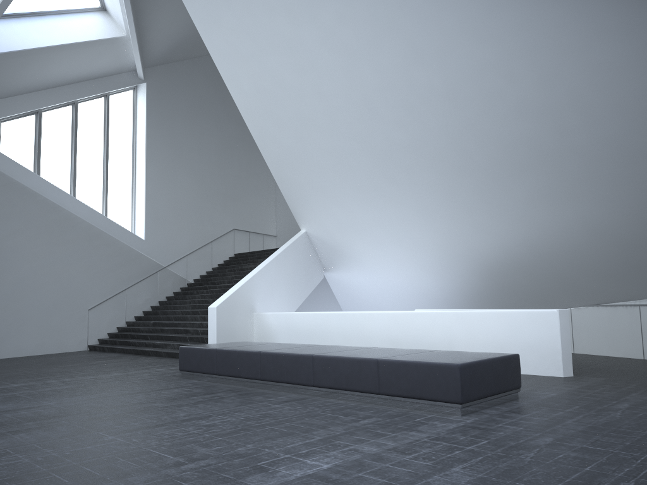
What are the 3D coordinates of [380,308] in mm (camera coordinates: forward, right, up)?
(19949, 2013, -2351)

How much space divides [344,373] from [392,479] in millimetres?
3322

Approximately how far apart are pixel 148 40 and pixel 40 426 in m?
15.8

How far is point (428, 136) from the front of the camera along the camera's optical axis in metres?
11.5

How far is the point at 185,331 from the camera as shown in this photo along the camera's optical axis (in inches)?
620

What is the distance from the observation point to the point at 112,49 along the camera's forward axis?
17761mm

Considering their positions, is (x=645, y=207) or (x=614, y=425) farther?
(x=645, y=207)

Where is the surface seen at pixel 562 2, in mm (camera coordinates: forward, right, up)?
(7783, 3322, 3331)

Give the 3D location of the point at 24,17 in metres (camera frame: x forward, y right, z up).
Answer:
(15.07, -8.05, 6.06)

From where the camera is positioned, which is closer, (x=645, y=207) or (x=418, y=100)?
(x=645, y=207)

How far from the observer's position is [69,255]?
17312mm

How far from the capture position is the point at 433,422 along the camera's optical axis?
5.86m

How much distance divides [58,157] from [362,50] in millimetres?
11757

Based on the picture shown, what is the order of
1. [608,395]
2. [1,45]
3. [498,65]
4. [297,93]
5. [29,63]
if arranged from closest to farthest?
[608,395] → [498,65] → [297,93] → [1,45] → [29,63]

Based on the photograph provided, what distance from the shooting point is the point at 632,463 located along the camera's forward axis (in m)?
4.27

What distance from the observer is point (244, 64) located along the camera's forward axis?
1336cm

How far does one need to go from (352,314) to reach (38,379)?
20.6 ft

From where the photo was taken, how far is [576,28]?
26.0 ft

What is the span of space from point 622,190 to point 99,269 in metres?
15.2

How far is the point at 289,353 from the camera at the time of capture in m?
8.12

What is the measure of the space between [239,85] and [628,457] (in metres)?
12.2

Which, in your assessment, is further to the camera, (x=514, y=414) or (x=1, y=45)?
(x=1, y=45)

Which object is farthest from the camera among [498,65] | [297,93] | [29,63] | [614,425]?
[29,63]
